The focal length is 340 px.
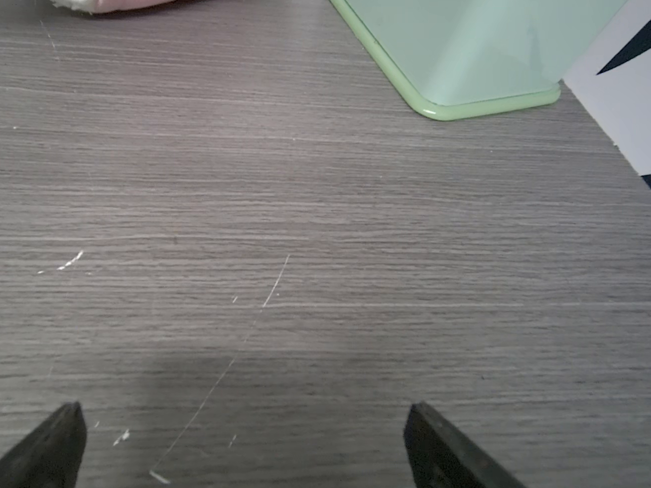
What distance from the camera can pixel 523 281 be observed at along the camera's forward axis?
0.186 meters

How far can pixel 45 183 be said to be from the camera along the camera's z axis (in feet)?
0.444

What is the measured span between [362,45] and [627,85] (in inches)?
8.23

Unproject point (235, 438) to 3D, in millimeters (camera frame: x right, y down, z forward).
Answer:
(-32, 63, 115)

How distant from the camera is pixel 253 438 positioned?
0.383 feet

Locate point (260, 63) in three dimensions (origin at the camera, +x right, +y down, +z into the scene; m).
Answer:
(-0.045, -0.116, 0.220)

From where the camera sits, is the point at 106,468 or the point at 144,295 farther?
the point at 144,295

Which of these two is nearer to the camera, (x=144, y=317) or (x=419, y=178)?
(x=144, y=317)

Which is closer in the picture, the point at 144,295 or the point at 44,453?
the point at 44,453

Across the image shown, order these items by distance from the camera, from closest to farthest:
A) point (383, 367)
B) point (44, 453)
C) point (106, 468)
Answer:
point (44, 453), point (106, 468), point (383, 367)

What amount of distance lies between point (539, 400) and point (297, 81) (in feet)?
0.650

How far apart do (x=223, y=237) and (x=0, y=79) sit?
6.58 inches

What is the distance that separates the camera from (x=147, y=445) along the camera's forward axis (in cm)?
10.5

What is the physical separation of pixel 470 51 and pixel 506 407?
181 millimetres

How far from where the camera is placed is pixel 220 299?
0.446ft

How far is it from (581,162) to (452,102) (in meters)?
0.086

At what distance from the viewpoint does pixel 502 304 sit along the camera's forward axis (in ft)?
0.575

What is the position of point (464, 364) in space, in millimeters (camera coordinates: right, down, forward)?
(54, 46, 155)

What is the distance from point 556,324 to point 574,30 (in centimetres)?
16.5

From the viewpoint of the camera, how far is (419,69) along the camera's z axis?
0.232 meters

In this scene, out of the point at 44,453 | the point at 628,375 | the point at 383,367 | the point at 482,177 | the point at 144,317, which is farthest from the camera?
the point at 482,177

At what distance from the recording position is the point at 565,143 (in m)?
0.255

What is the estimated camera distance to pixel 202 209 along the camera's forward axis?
0.502 ft
